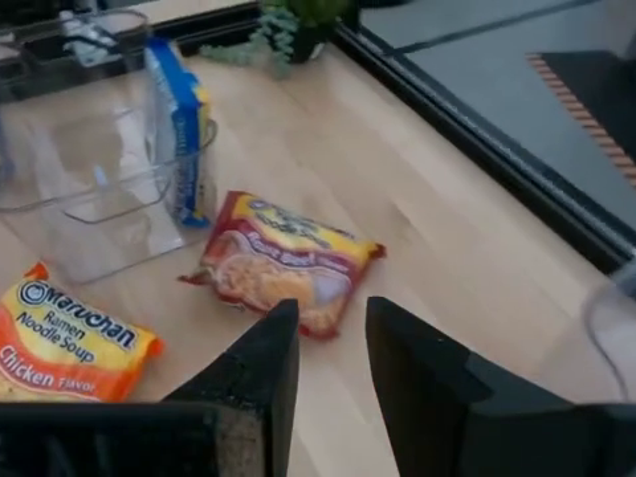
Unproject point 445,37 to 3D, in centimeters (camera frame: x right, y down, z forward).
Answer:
(69.0, -109.0, 237.5)

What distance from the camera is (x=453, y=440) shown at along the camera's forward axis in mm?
63

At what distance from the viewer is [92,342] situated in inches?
11.07

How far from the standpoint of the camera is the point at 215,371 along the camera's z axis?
66mm

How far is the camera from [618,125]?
1.968 m

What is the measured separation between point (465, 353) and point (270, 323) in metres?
0.037

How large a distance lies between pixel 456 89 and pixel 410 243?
1.911 m

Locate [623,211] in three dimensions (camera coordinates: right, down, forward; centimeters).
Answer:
(111.6, -9.9, 163.8)

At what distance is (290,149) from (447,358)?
41.0 centimetres

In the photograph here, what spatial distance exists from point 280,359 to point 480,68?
8.016 feet

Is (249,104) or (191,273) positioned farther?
(249,104)

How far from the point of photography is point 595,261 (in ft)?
1.279

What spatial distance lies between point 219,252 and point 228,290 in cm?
3.3

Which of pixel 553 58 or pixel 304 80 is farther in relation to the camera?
pixel 553 58

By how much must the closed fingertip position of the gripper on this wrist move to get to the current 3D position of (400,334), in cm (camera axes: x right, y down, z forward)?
(1.2, -0.1, -2.6)

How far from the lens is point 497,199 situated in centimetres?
43.6

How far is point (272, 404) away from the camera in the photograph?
0.198 feet

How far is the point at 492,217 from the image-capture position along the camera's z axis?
1.374 feet

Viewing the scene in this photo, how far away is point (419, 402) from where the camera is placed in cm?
7.4

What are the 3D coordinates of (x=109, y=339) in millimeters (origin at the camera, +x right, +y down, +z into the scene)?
(-143, 70, 284)

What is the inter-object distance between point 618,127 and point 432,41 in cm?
98.0

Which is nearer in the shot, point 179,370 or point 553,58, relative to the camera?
point 179,370

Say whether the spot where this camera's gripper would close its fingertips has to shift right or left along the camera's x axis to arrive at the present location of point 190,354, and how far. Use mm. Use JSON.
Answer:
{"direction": "left", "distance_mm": 99}

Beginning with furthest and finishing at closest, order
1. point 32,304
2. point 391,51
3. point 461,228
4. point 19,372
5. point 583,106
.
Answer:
point 391,51 → point 583,106 → point 461,228 → point 32,304 → point 19,372

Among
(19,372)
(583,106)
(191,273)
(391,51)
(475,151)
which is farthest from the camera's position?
(391,51)

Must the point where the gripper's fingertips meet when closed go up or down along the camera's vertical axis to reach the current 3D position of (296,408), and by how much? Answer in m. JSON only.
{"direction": "down", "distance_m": 0.099}

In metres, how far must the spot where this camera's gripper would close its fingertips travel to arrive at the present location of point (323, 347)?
0.226
